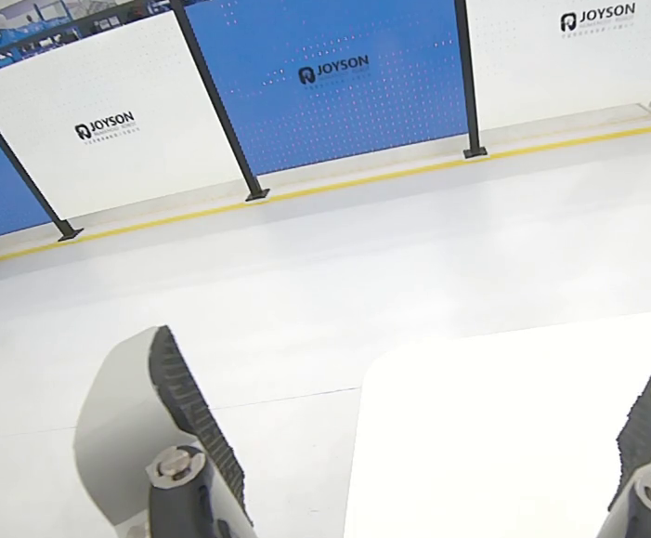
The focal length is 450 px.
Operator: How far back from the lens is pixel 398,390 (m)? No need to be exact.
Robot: 0.44 m
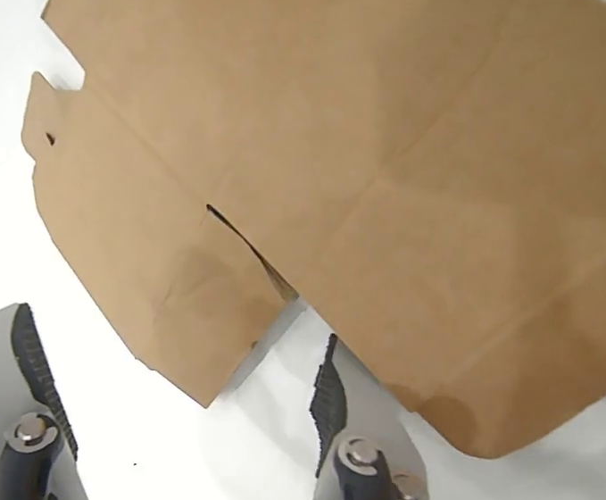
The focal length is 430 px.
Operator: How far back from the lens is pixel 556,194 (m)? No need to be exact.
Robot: 0.10 m
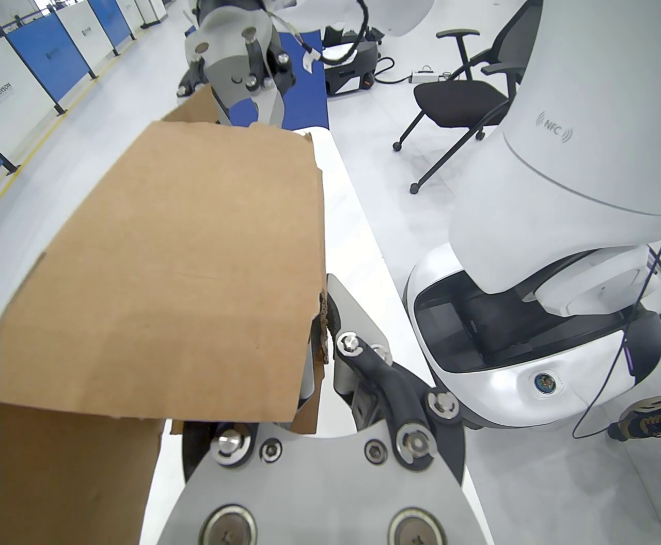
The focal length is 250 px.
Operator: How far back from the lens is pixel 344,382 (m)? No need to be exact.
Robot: 0.09 m
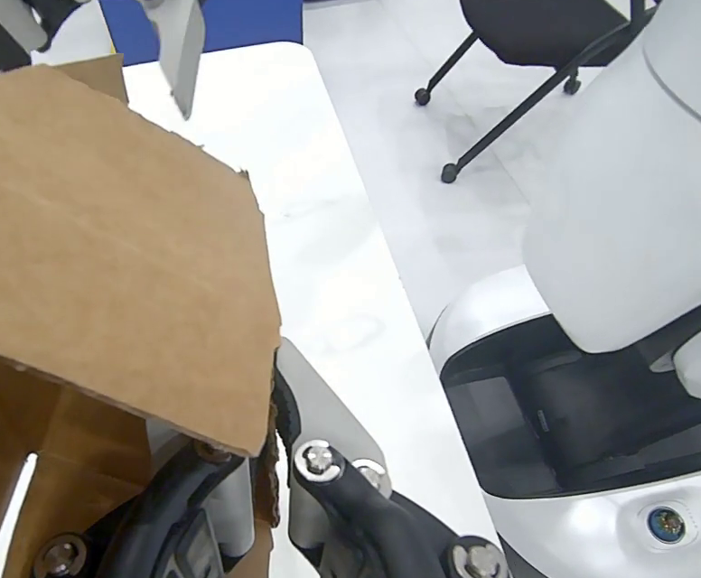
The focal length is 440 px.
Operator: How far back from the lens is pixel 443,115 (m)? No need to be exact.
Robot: 1.79 m
